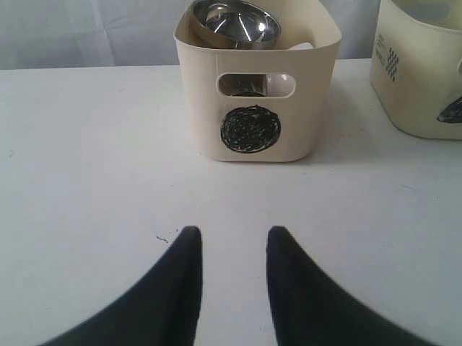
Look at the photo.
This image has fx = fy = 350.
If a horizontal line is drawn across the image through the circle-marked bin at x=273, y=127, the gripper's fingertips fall below it.
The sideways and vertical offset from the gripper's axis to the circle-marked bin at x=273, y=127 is 45 millimeters right and 31 millimeters down.
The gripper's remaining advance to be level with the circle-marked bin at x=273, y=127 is 263 millimeters.
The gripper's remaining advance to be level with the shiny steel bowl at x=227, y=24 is 410 millimeters.
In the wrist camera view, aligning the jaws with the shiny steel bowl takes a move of 5 millimeters left and 70 millimeters up.
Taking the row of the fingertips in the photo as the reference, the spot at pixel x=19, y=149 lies above it.
